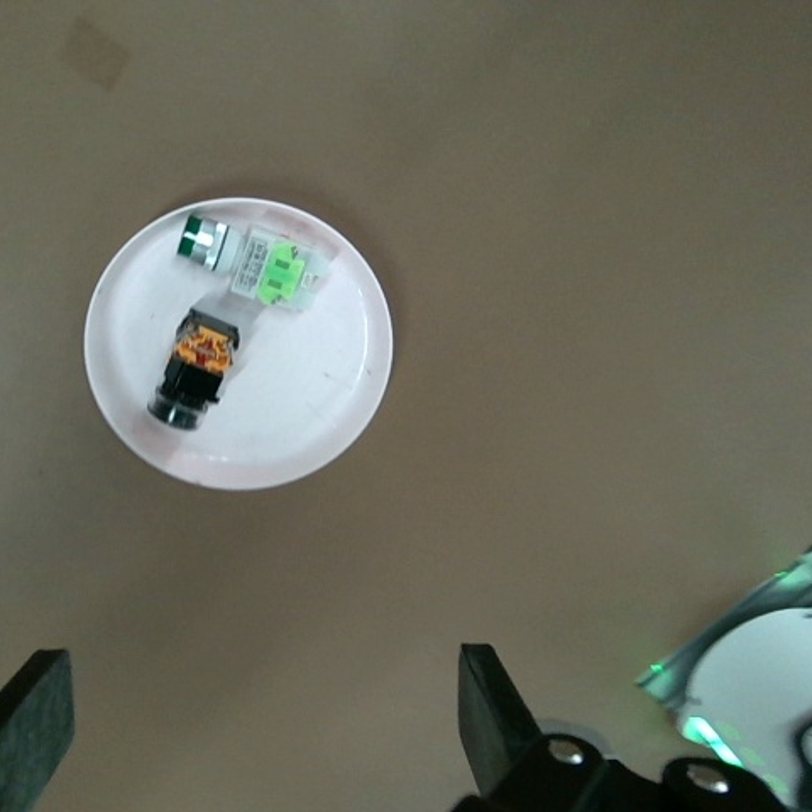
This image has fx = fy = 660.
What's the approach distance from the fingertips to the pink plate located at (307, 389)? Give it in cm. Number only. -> 27.0
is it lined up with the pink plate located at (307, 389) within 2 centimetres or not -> no
